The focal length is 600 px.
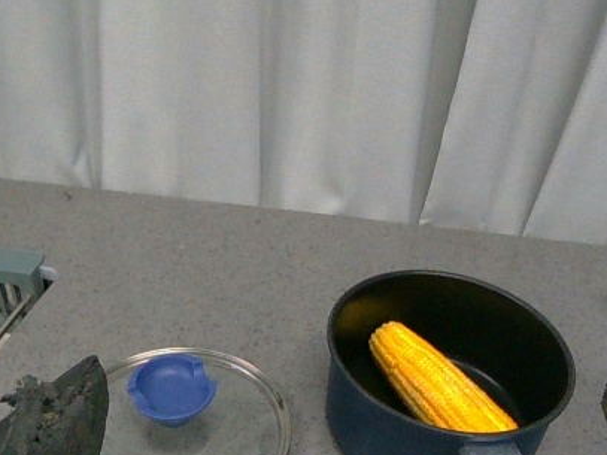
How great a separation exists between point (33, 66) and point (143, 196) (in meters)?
0.191

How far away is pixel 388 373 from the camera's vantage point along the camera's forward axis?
441 millimetres

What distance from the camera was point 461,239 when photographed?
70.8cm

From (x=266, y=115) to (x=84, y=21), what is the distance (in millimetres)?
225

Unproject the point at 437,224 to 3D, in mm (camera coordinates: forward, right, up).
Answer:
(728, 163, 3)

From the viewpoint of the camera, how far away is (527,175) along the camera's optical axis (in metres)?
0.693

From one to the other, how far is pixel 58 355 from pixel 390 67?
42.5 centimetres

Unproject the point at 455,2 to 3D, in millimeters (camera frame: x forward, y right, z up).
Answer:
(610, 151, 224)

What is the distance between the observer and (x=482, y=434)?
1.098 ft

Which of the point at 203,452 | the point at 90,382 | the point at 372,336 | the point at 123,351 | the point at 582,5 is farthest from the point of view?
the point at 582,5

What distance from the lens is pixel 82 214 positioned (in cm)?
70.2

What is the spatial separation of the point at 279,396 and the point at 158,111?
390mm

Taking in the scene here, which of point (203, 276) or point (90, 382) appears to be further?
point (203, 276)

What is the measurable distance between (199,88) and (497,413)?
1.544 ft

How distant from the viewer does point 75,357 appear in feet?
1.615

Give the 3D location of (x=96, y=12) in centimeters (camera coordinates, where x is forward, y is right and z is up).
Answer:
(65.9, -22.6, 23.3)

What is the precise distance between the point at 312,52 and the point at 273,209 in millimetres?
193

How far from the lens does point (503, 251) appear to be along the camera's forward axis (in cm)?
69.1

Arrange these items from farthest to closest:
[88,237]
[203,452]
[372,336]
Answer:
[88,237]
[372,336]
[203,452]

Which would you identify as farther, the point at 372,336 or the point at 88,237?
the point at 88,237

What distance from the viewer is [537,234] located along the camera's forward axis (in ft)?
2.372

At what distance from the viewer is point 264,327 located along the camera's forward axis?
540 mm

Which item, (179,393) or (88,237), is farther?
(88,237)
